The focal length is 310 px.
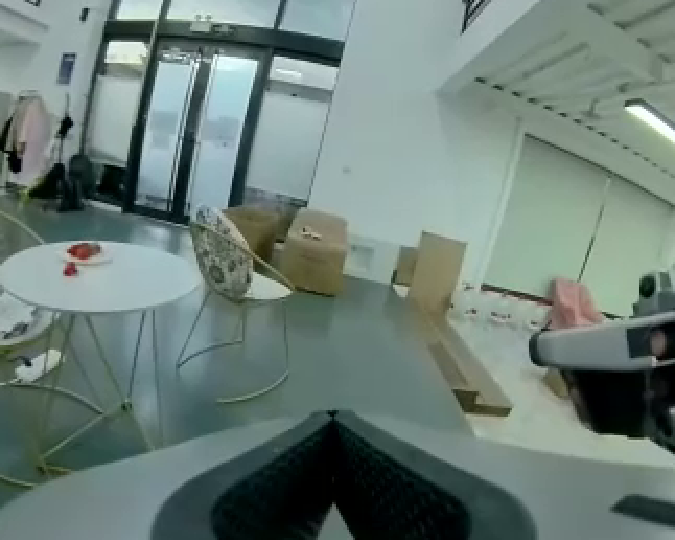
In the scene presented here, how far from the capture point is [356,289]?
3.364 metres

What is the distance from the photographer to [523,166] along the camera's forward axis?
144.02 inches

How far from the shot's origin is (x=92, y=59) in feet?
10.694

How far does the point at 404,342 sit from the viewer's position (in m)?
2.411

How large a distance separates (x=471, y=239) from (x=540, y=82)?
6.584 feet

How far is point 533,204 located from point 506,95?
1.447 m

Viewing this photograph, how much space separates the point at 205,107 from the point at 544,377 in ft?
16.636

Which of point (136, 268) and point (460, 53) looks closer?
point (136, 268)

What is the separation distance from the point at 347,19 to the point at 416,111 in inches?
60.37

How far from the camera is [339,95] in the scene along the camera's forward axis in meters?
3.441

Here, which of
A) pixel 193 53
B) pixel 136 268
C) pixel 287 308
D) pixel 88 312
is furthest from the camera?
pixel 193 53

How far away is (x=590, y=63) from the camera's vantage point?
1.931 meters

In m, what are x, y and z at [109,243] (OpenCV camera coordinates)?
(-0.710, -0.078, 0.850)

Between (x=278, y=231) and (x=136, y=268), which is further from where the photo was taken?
(x=278, y=231)

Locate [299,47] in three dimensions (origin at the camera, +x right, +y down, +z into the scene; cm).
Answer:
(-45.5, -280.1, 344.0)

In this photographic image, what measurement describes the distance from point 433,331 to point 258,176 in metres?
2.826

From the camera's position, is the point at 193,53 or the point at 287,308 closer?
the point at 287,308

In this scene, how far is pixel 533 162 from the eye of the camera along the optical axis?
3.642 metres

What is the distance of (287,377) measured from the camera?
5.186 feet

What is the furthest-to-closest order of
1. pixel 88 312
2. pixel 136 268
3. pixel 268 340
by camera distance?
pixel 268 340 → pixel 136 268 → pixel 88 312

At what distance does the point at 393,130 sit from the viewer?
3.514 meters

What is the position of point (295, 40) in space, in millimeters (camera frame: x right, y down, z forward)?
(-508, -2889, 3418)

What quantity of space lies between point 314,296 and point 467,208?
7.487ft
